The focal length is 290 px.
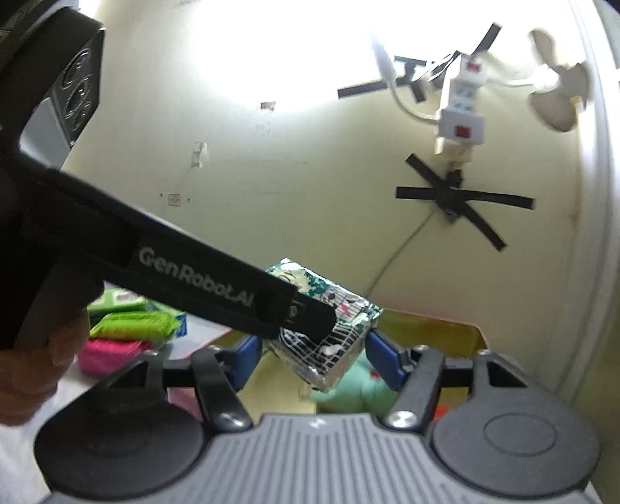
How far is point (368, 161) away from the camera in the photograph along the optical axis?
0.409 m

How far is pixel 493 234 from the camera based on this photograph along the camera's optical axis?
378 mm

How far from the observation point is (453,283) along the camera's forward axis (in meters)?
0.411

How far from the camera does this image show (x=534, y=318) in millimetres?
381

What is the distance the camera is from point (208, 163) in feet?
1.566

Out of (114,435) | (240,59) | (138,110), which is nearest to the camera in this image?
(114,435)

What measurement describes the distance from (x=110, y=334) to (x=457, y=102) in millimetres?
520

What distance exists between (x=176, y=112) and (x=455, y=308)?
64.2cm

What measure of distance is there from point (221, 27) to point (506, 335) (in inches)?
31.85

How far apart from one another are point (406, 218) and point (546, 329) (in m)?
0.347

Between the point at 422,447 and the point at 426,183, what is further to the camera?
the point at 426,183

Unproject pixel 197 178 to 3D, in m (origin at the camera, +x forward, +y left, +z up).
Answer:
(0.488, 0.214, 0.157)

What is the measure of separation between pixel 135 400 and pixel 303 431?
1.67 inches

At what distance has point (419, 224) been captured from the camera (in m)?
0.408

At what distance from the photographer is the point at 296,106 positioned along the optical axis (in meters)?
0.418

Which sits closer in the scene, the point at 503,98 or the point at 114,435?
the point at 114,435

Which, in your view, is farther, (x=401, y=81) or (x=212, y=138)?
(x=212, y=138)

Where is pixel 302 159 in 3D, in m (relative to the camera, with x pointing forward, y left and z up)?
(0.434, 0.013, 0.163)

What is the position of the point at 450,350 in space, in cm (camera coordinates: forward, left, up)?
(39.2, -21.9, -14.0)

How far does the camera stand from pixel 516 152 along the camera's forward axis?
0.341 metres

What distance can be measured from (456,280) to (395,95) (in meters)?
0.307

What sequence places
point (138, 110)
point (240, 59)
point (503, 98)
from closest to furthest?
point (503, 98) → point (240, 59) → point (138, 110)

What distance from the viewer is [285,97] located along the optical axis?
1.375ft
